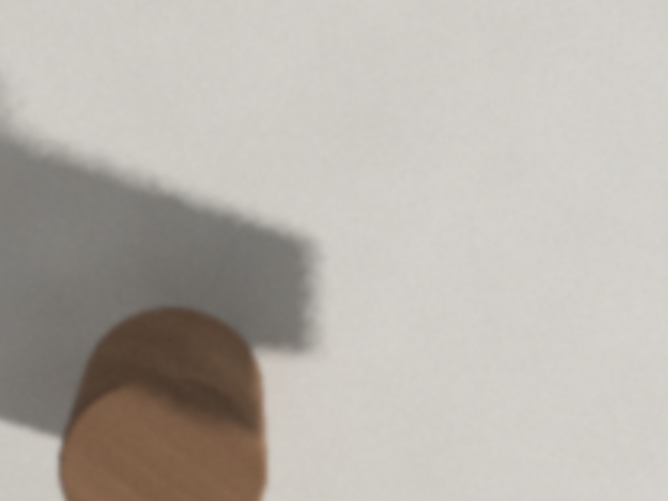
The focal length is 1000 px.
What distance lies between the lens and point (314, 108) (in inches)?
5.44

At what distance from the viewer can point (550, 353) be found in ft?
0.51

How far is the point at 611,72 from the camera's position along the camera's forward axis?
14.0 centimetres

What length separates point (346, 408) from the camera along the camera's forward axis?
15.4 cm

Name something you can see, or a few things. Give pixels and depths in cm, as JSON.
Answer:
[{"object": "cylinder", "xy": [166, 437], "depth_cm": 12.8}]

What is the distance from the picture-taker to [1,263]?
0.14 m

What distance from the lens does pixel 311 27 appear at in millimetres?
134

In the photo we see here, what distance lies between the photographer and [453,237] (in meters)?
0.15

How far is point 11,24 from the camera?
13.0cm
